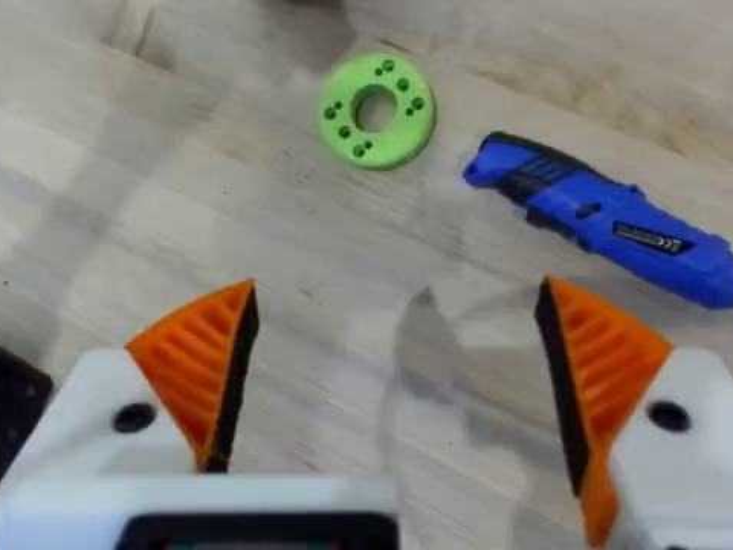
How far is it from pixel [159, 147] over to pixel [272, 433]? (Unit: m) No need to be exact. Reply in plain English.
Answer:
Measured in 3D, the distance from pixel [159, 147] to pixel [272, 433] is 0.26m.
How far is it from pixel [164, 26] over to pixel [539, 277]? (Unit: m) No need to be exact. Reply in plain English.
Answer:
Measured in 3D, the distance from pixel [164, 26] to pixel [539, 277] is 0.38m.
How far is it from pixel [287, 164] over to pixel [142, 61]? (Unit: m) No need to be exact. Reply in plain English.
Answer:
Measured in 3D, the distance from pixel [287, 164] to pixel [142, 61] is 0.17m.
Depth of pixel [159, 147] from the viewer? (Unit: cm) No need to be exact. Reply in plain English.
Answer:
From where the picture was taken, pixel [159, 147] is about 49cm away.
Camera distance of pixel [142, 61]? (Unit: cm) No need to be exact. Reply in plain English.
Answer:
The camera sees pixel [142, 61] at a depth of 49cm.
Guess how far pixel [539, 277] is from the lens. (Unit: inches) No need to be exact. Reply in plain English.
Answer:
The distance from the camera to pixel [539, 277] is 16in.
